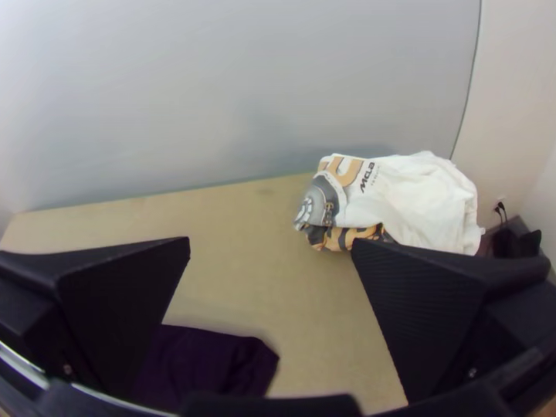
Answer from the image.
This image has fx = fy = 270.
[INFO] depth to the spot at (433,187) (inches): 12.9
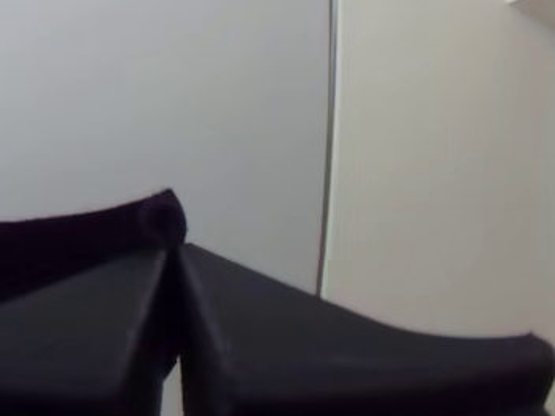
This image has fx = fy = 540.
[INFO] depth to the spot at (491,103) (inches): 46.5
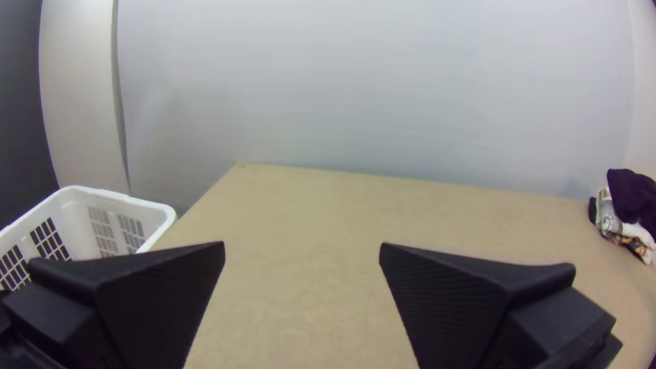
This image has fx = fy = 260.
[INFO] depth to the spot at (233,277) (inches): 11.1
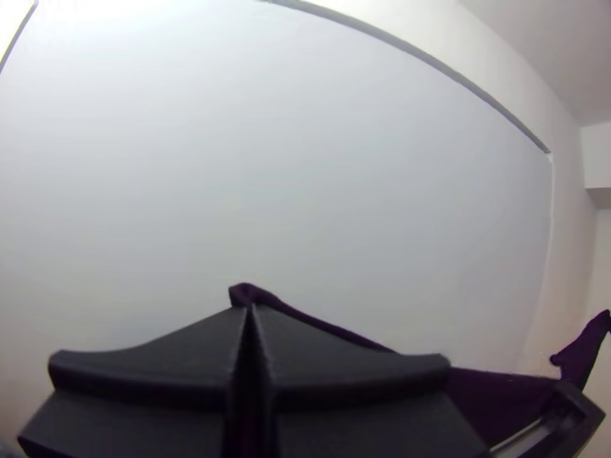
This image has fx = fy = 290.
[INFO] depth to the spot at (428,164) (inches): 22.9
